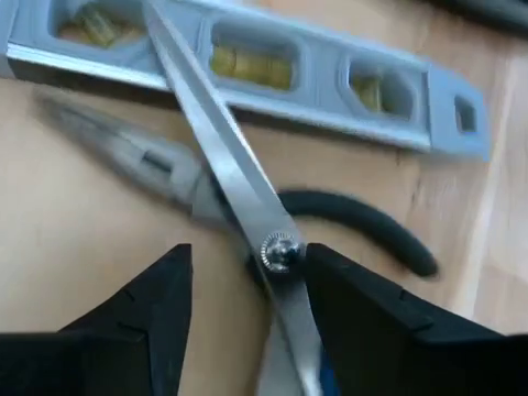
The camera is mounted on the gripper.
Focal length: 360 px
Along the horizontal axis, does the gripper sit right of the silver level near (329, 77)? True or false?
False
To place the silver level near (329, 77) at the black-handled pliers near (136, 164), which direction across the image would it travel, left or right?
Left
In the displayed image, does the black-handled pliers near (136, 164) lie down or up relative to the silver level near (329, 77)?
Down
